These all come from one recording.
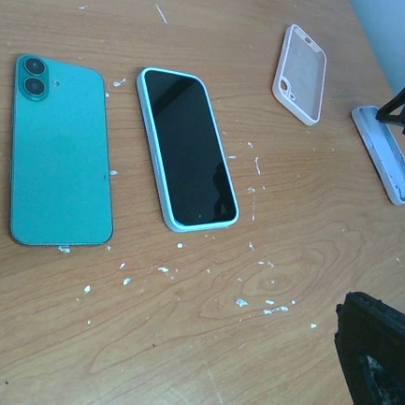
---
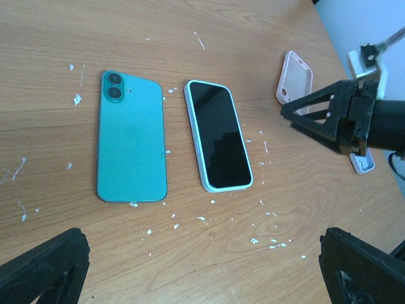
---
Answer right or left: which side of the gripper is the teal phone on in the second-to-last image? Left.
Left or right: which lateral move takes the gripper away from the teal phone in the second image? Right.
